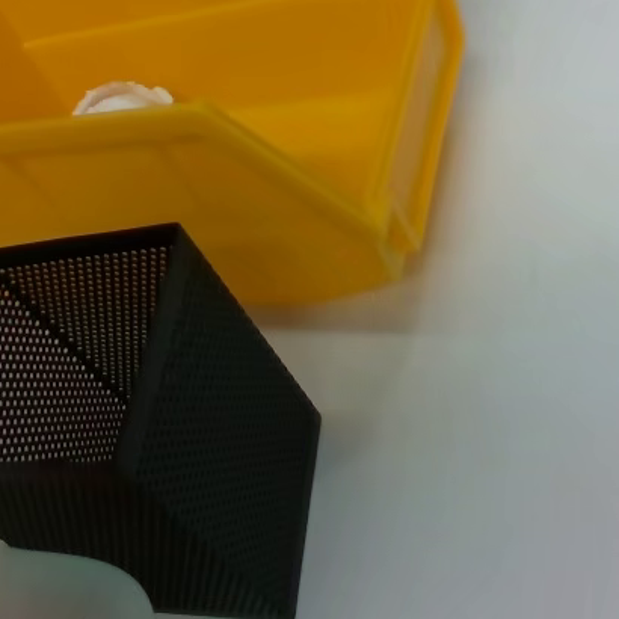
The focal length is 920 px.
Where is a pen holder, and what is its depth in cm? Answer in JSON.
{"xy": [107, 406], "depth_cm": 32.8}
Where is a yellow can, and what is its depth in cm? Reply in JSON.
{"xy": [200, 120], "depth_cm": 26.4}
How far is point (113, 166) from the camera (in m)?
0.302
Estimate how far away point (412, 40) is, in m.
0.331
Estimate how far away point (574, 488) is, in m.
0.273
